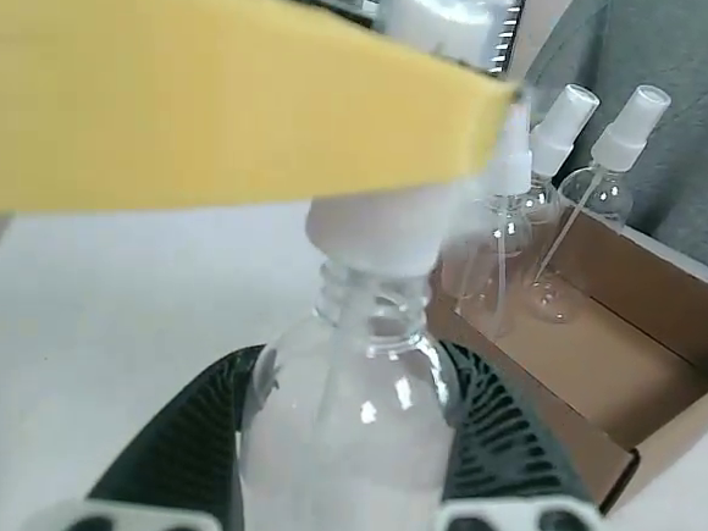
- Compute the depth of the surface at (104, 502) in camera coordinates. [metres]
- 0.077 metres
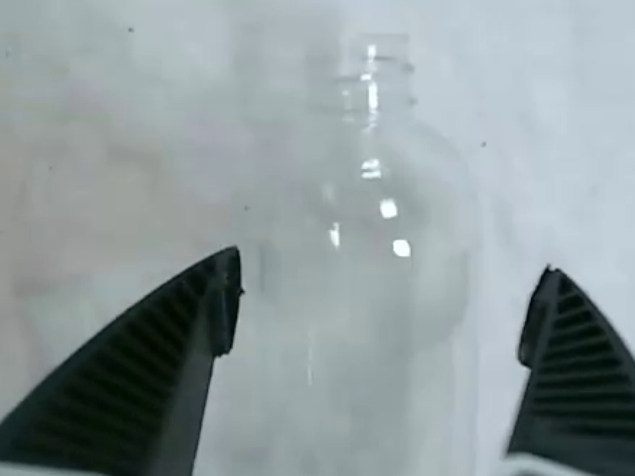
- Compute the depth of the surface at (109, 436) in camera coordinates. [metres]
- 0.089 metres
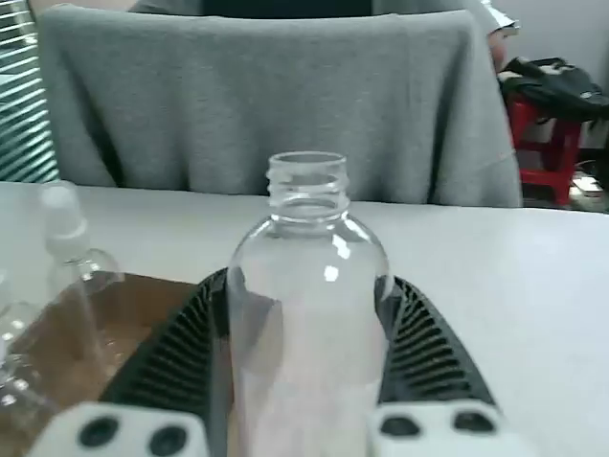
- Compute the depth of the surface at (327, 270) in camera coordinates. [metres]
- 0.111 metres
